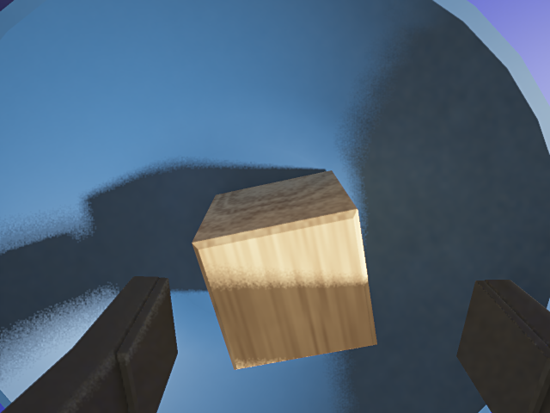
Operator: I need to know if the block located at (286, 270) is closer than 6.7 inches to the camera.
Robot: Yes.
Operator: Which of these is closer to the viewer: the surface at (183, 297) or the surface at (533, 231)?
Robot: The surface at (533, 231).
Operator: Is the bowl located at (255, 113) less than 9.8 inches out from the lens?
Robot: Yes.
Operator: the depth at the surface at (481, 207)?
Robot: 3.6 inches.
